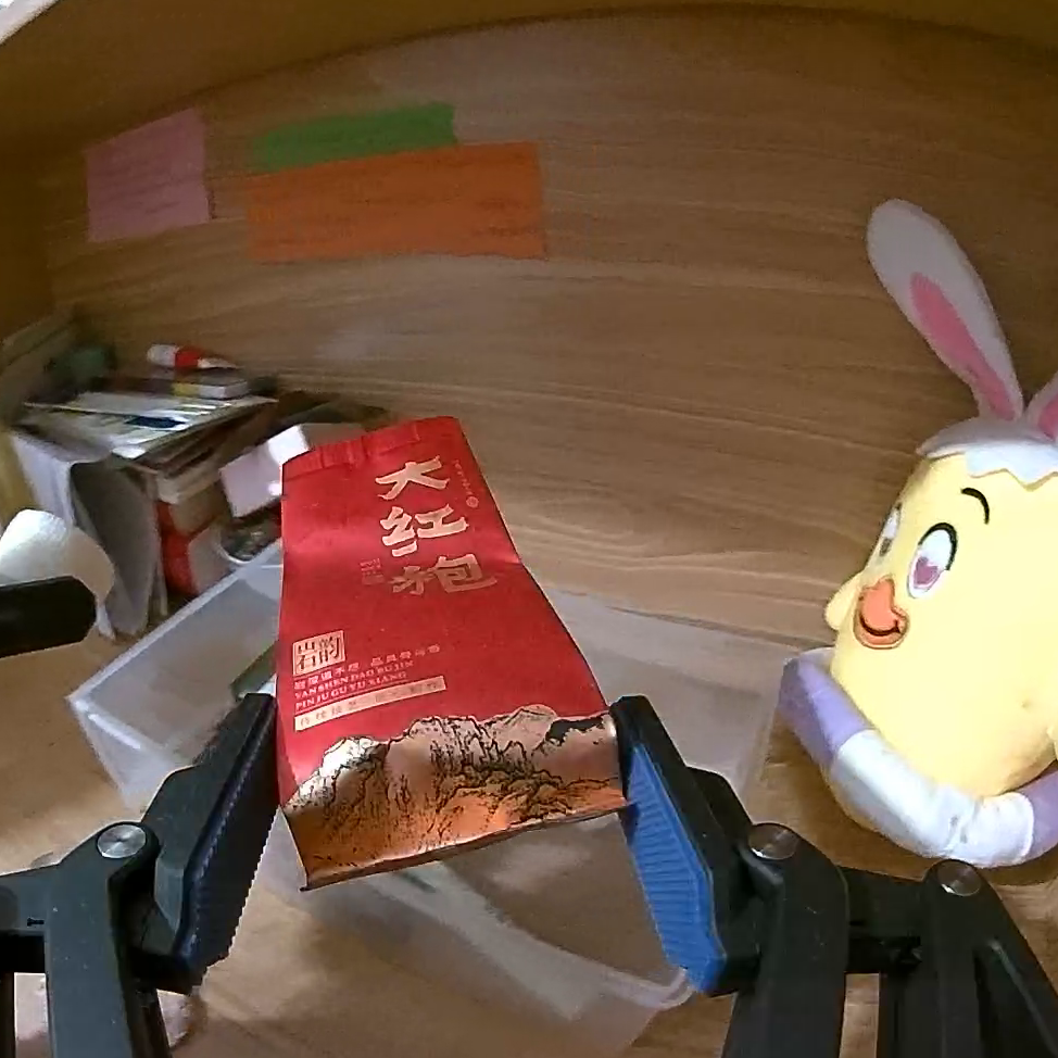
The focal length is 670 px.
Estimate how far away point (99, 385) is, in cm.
45.6
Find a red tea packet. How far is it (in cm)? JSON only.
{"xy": [422, 629], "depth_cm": 12.3}
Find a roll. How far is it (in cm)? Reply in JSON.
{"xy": [47, 548], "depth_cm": 17.1}
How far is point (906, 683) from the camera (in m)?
0.199
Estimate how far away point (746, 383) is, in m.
0.314
